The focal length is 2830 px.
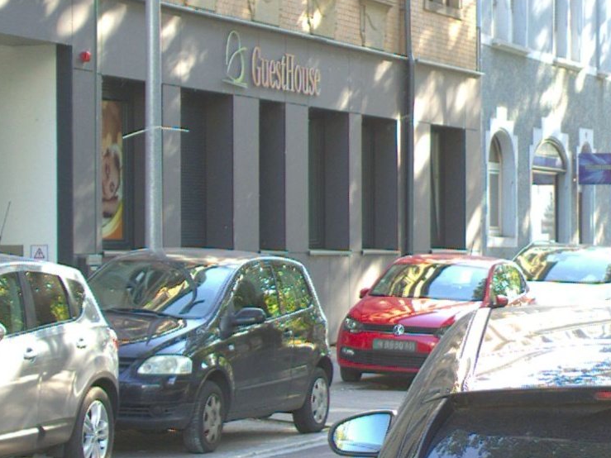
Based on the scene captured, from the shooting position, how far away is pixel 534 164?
165ft

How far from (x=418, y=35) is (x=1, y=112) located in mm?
13287

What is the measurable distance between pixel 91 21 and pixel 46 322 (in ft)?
39.6

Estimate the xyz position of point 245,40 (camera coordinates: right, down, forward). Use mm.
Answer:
(-753, -2360, 35715)

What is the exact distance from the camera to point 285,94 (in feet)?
121

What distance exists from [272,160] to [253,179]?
54cm

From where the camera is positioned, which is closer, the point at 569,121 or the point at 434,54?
the point at 434,54

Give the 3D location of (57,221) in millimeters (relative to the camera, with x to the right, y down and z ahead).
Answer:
(-2701, -82, 30853)

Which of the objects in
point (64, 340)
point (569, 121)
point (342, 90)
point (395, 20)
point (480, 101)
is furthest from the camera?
point (569, 121)

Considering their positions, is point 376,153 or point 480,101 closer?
point 376,153

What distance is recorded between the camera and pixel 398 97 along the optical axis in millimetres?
41775

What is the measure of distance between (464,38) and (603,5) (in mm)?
11151

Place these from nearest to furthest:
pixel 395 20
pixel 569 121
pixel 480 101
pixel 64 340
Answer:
pixel 64 340, pixel 395 20, pixel 480 101, pixel 569 121

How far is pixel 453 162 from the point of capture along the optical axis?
4661 cm

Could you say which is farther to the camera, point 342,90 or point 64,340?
point 342,90

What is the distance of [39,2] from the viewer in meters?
29.2

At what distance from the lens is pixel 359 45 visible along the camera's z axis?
40.0m

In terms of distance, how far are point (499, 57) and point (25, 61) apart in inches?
691

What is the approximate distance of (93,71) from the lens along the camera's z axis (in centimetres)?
3080

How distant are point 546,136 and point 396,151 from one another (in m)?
8.25

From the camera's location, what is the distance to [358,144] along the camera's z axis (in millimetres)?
40815

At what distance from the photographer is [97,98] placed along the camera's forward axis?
30.8 metres

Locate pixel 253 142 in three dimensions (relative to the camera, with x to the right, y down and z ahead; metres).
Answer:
(-0.67, -1.09, 36.02)
